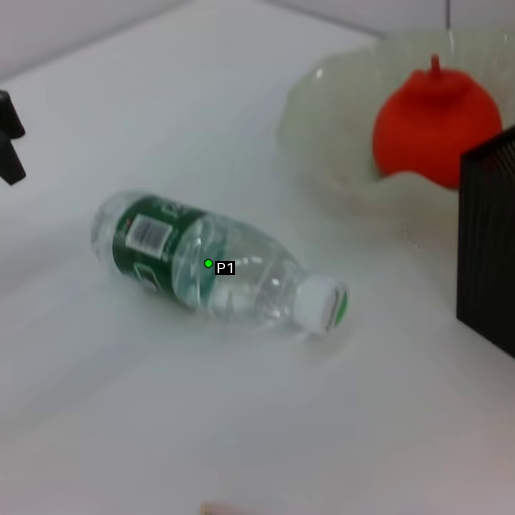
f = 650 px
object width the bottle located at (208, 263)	6.2 cm.
